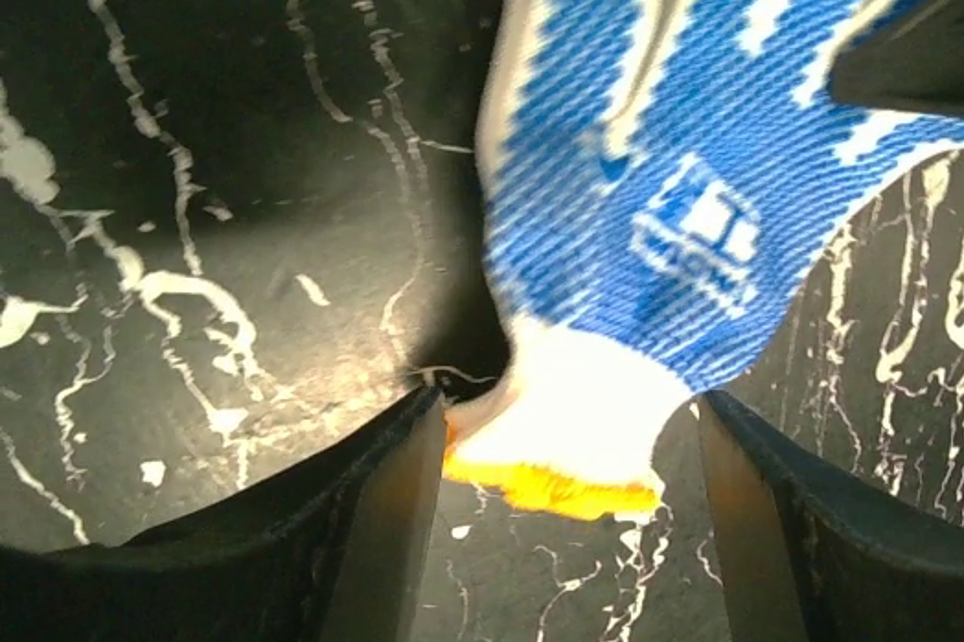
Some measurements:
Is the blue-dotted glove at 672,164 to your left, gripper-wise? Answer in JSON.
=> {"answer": false}
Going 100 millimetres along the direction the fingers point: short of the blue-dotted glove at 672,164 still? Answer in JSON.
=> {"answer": false}
